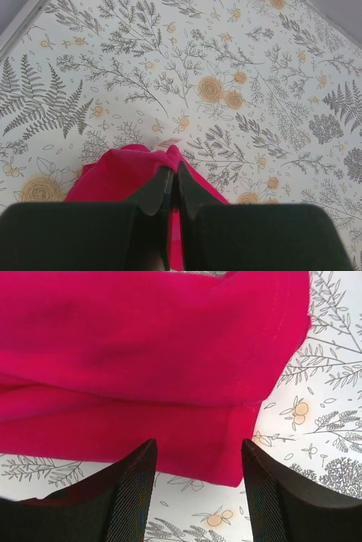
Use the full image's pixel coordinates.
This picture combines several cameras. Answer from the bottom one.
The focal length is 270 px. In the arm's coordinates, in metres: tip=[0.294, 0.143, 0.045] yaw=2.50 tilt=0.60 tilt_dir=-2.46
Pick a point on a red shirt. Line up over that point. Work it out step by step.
Red shirt: at (139, 366)
Spot straight below the gripper: (193, 430)
Error right in the picture ≈ -0.029 m
Error up in the picture ≈ 0.043 m
Picture right, in the arm's axes = (cos(yaw), sin(yaw)) = (cos(2.50), sin(2.50)) = (-0.801, 0.598)
Picture up, in the arm's axes = (-sin(yaw), cos(yaw)) = (-0.598, -0.801)
Move = error right × picture right + error up × picture up = -0.029 × (-0.801, 0.598) + 0.043 × (-0.598, -0.801) = (-0.002, -0.052) m
Goal = tip + move = (0.294, 0.143) + (-0.002, -0.052) = (0.292, 0.091) m
Length of the move = √((-0.002)² + (-0.052)²) = 0.052 m
Lined up already (within 0.02 m)? 0.052 ≥ 0.02, so no
